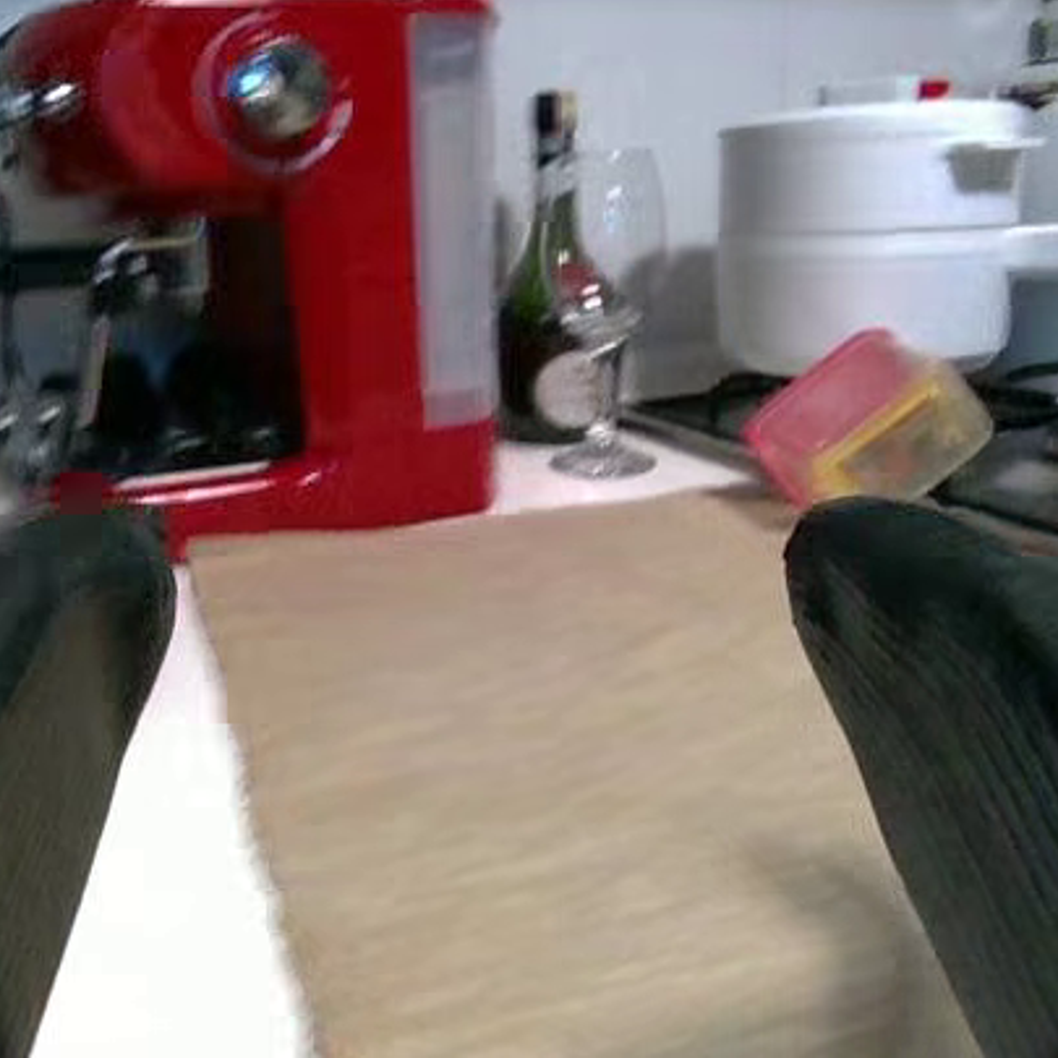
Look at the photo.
I need the width of the container at pixel (879, 419). Answer in mm. Answer: 97 millimeters
Which is the far one, the container at pixel (879, 419) or the bottle at pixel (547, 403)? Answer: the bottle
